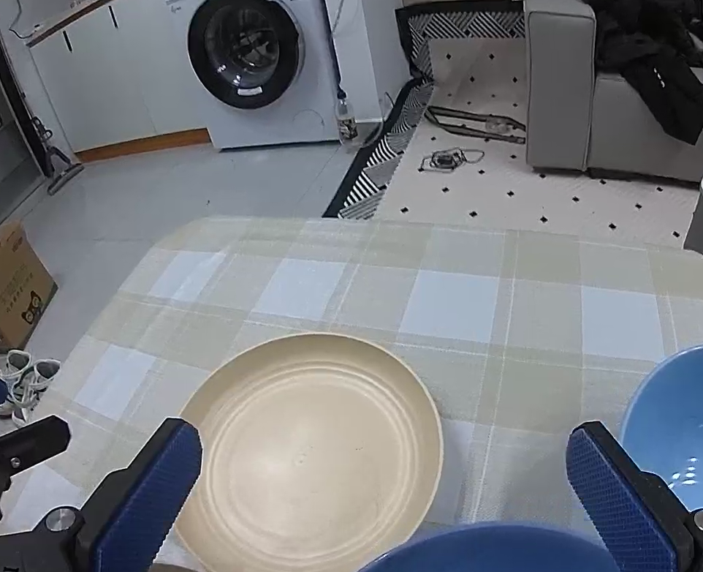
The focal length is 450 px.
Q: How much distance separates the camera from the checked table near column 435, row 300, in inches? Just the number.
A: 15.8
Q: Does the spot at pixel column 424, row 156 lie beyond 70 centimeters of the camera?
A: yes
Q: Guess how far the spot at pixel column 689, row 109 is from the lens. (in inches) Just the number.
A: 38.0
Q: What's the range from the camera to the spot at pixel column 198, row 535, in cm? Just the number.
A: 26.3
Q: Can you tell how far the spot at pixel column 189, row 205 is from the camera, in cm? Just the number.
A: 168.6
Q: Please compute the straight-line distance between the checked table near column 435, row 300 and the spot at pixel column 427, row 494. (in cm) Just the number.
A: 18.6
